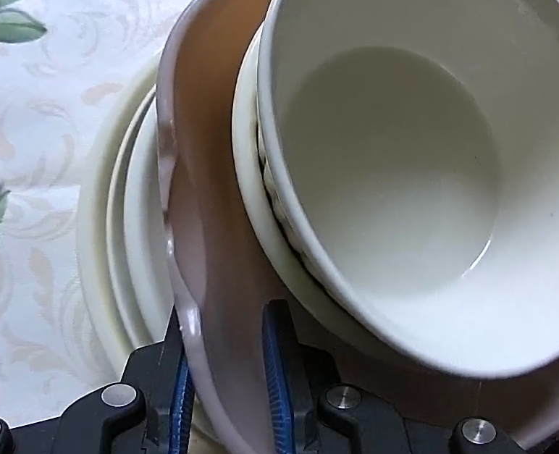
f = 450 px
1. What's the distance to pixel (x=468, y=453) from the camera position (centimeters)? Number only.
6.9
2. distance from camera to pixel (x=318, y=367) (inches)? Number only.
3.6
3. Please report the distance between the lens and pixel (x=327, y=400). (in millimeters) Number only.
82
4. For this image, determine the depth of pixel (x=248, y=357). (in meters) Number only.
0.100
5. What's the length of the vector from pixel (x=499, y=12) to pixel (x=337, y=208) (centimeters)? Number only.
8.3
